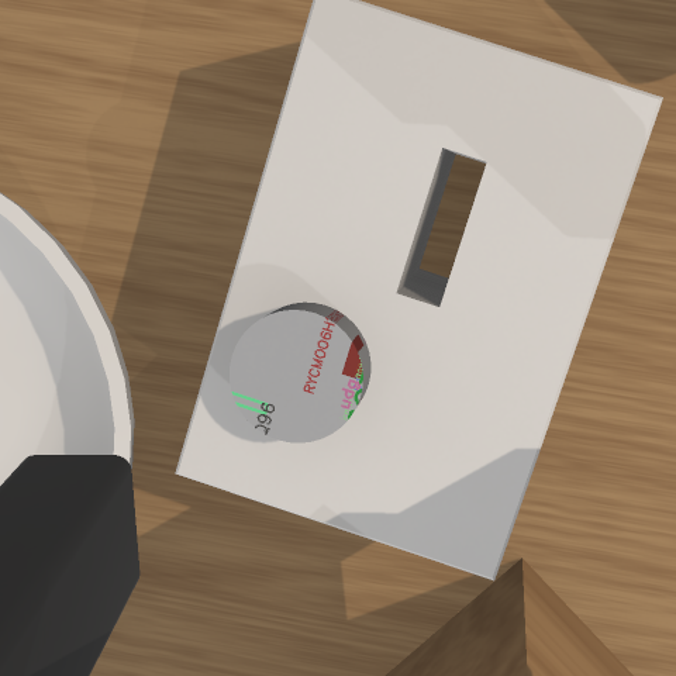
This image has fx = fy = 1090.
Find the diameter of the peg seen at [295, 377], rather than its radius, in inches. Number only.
0.8
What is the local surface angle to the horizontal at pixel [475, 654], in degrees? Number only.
90
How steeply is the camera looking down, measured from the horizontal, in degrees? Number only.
78
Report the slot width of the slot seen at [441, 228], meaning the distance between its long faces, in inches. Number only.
0.3
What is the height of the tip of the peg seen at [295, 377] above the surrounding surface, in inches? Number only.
0.4
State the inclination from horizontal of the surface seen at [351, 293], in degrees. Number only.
0
